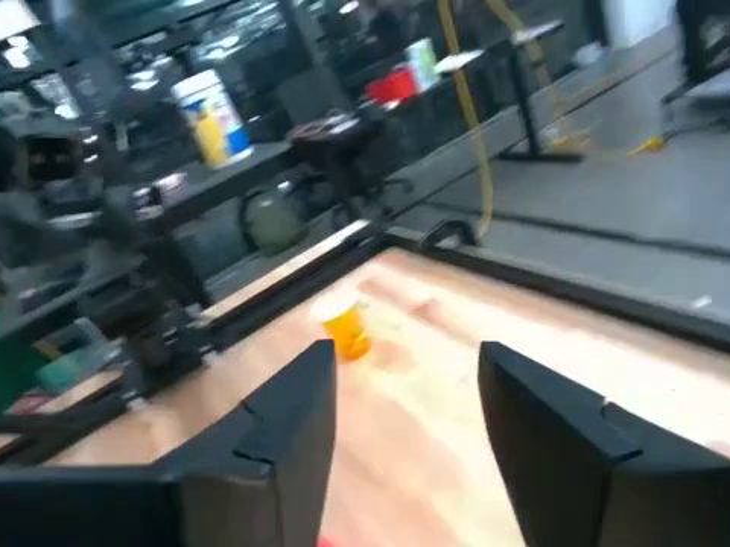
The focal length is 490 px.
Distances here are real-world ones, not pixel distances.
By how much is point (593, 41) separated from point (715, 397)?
4629 millimetres

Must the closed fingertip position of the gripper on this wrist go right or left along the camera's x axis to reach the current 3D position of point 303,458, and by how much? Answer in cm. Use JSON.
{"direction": "left", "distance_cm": 2.0}

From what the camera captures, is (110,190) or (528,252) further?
(528,252)

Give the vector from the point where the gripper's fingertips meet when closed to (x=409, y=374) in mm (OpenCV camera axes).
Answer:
(33, 81, 376)

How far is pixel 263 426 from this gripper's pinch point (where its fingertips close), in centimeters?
4.8

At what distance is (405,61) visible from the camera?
2.503 meters

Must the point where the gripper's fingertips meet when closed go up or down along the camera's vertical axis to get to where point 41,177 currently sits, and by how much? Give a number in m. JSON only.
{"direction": "up", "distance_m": 0.102}

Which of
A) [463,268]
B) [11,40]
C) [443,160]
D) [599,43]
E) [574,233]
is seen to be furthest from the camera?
[599,43]

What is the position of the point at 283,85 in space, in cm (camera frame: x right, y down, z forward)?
(-53.4, -123.8, 325.6)

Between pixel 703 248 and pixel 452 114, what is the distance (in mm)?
2358

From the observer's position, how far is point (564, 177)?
9.827 feet

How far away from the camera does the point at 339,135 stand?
7.828 feet

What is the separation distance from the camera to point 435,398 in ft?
1.451

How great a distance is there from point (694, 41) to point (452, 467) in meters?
3.606

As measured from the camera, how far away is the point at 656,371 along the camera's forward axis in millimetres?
373

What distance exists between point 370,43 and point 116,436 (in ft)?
10.889

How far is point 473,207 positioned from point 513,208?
298 millimetres

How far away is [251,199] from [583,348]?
3616 millimetres

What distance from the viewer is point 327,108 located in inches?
133.35

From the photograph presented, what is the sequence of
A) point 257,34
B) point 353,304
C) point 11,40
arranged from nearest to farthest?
point 353,304
point 11,40
point 257,34

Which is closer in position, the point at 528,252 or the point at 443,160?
the point at 528,252

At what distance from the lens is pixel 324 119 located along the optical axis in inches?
108.58

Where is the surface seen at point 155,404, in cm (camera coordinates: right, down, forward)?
(-26.6, 16.8, 62.8)

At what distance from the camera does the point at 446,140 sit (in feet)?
12.841

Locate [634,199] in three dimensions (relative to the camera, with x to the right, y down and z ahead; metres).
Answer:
(1.350, -0.368, 2.446)

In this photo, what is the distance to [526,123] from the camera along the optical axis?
11.015ft

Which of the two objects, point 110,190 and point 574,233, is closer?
point 110,190
